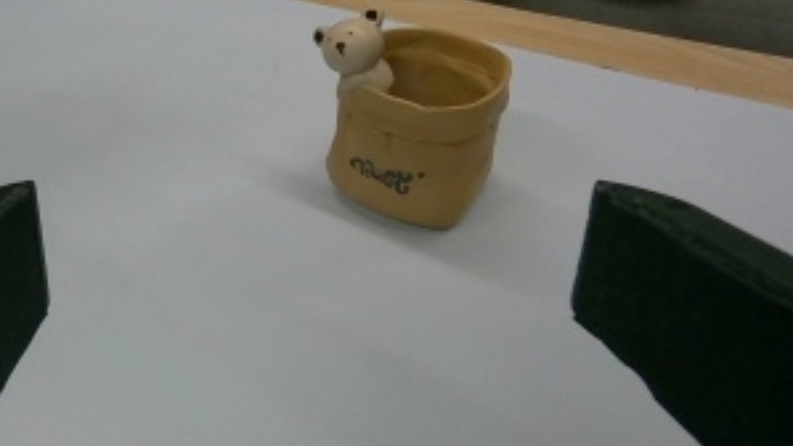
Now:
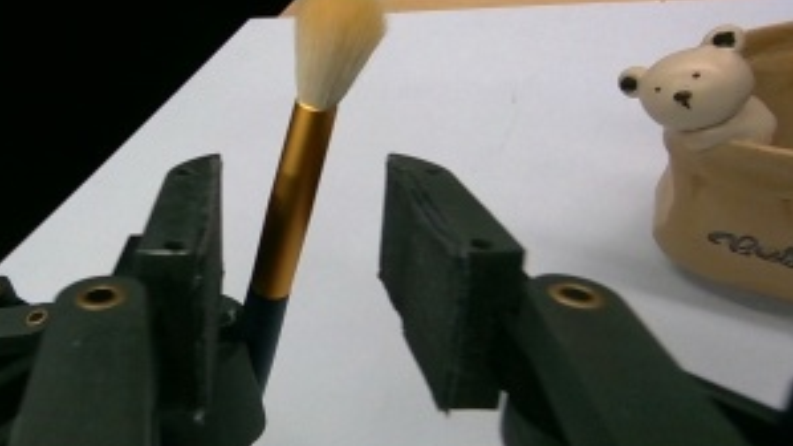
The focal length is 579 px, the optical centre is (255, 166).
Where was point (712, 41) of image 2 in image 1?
[365, 14]
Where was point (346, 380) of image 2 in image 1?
[76, 243]
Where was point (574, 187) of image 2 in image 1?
[293, 132]
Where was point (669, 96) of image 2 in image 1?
[334, 45]
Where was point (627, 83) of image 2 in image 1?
[318, 36]
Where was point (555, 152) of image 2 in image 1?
[290, 107]
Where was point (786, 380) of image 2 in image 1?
[369, 261]
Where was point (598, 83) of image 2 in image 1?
hidden
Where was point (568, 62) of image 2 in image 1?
hidden
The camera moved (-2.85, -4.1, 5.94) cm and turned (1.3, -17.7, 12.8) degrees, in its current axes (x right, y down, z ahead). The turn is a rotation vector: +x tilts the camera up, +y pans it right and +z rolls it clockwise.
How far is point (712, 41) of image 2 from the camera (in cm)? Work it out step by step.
In image 1: (365, 14)
Lens distortion: small
Without the rotation = (365, 14) rotated by (-1.3, 17.7, -12.8) degrees = (525, -31)
Parallax in x = 525 - 712 = -187 px
Pixels from centre = 525 - 255 = 270 px
Depth = (focal length * move right - pixels from centre * move ahead) / parallax = (579 * (-2.85) - 270 * 5.94) / (-187) = (-1650.15 - 1603.8) / (-187) = -3253.95 / (-187) = 17.4 cm
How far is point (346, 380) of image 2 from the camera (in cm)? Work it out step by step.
In image 1: (76, 243)
Lens distortion: small
Without the rotation = (76, 243) rotated by (-1.3, 17.7, -12.8) degrees = (280, 270)
Parallax in y = 270 - 380 = -110 px
Pixels from centre = 270 - 166 = 104 px
Depth = (focal length * move down - pixels from centre * move ahead) / parallax = (579 * (-4.1) - 104 * 5.94) / (-110) = (-2373.9 - 617.76) / (-110) = -2991.66 / (-110) = 27.2 cm
